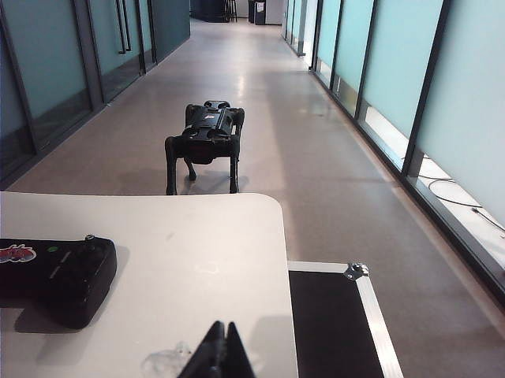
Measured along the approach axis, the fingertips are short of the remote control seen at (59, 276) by 0.213 m.
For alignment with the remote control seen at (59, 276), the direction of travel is left.
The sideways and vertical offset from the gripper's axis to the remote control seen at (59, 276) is 0.207 m to the left and 0.202 m down.
